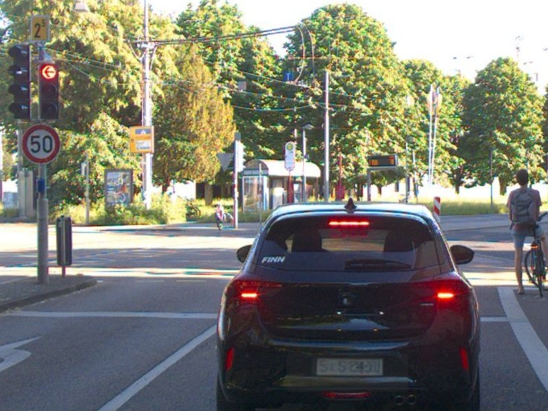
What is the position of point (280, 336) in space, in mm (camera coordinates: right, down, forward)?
(39, 759, 7017)

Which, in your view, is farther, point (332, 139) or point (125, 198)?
point (332, 139)

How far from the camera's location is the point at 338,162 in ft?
250

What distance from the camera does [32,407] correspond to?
837cm

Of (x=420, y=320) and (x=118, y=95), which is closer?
(x=420, y=320)

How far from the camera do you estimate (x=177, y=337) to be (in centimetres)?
1235

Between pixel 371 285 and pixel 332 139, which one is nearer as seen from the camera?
pixel 371 285

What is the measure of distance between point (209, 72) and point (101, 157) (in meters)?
8.63

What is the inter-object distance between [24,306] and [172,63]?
4671 centimetres

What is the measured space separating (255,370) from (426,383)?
1041mm

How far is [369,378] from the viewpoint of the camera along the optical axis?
22.5ft

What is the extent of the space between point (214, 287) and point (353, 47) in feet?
188

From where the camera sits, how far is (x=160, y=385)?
30.0ft

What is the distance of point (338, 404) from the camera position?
7.02m

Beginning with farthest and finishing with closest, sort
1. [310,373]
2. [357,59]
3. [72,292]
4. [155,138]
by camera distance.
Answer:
[357,59], [155,138], [72,292], [310,373]

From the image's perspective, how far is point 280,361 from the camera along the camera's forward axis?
704 cm

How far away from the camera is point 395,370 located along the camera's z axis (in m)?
6.85

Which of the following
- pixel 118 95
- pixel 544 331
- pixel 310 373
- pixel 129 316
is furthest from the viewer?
pixel 118 95

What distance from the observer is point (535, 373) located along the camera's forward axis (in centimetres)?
977

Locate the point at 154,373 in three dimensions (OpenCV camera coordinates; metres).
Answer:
(-1.00, 1.34, 9.81)

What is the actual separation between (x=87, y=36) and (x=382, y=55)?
2383cm

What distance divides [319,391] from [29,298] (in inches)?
368

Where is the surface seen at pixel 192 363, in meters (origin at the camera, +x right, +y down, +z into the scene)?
(-0.72, 1.34, 10.34)
